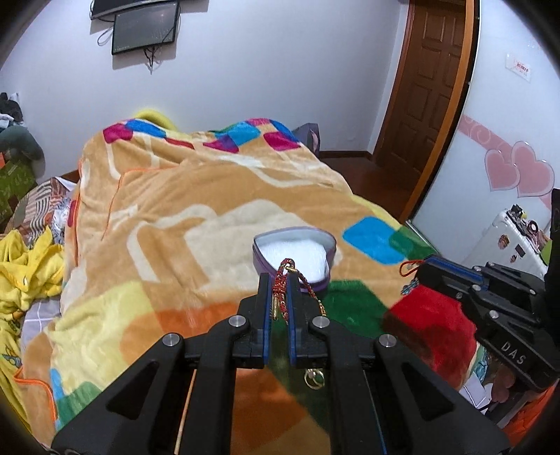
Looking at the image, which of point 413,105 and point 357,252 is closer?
point 357,252

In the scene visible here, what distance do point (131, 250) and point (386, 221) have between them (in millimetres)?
412

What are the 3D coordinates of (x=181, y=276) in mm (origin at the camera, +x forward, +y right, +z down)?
(232, -118, 60)

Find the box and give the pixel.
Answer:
(294,254)

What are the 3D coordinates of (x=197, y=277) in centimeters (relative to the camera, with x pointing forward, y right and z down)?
(23.5, -9.8, 6.1)

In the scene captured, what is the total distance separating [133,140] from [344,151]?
196.6 centimetres

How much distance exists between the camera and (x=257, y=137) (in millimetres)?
720

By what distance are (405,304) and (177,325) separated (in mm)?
253

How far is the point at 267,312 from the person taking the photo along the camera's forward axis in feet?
0.286

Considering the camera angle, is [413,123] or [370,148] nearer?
[413,123]

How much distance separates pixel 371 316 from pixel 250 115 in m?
1.517

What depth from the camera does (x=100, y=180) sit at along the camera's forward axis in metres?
0.401

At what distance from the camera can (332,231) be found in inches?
12.64

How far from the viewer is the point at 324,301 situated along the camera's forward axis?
227mm

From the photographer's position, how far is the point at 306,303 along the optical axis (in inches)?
3.63

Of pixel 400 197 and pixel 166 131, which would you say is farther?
pixel 400 197

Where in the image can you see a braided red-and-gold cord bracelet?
[284, 290]

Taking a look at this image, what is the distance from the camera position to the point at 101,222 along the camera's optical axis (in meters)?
0.352

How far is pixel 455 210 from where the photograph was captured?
35.08 inches
